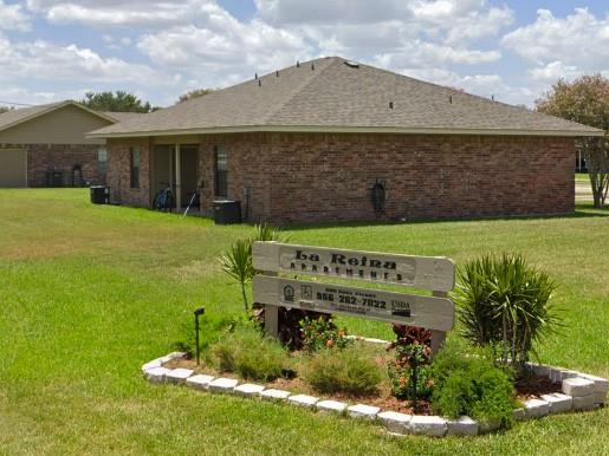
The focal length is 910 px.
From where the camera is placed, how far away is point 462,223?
25.0 m

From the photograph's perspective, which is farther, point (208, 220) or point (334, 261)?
point (208, 220)

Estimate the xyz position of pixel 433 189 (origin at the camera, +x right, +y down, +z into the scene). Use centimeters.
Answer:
(383, -114, 2705)

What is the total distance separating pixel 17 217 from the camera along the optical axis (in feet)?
94.0

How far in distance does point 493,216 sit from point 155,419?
22.2 m

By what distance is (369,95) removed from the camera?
28.1m

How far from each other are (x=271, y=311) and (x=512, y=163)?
21088mm

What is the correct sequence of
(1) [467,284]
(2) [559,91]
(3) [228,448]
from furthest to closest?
(2) [559,91] → (1) [467,284] → (3) [228,448]

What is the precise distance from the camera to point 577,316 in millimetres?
10730

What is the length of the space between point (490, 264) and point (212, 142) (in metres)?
21.0

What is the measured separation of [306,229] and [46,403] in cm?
1582

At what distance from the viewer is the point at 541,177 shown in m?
28.9

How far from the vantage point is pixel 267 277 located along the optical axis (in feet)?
27.8

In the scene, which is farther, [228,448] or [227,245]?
[227,245]

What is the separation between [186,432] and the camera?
654 cm

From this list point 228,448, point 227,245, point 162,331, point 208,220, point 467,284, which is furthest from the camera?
point 208,220

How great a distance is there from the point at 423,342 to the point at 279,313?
1.67 meters

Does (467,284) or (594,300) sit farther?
(594,300)

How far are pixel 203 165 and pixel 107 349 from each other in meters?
19.3

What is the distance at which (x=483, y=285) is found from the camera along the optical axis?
285 inches

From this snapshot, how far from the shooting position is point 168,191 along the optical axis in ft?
102

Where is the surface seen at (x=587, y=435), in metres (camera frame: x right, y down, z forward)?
(1.98, 1.45, 6.30)

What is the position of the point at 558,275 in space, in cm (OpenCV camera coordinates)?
(399, 75, 1417)
